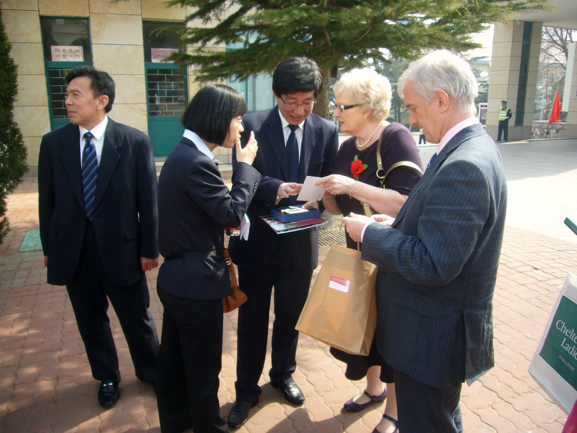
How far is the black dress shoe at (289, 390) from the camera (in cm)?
252.7
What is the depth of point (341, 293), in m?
1.480
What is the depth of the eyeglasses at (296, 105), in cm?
200.0
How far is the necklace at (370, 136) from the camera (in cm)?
196.3
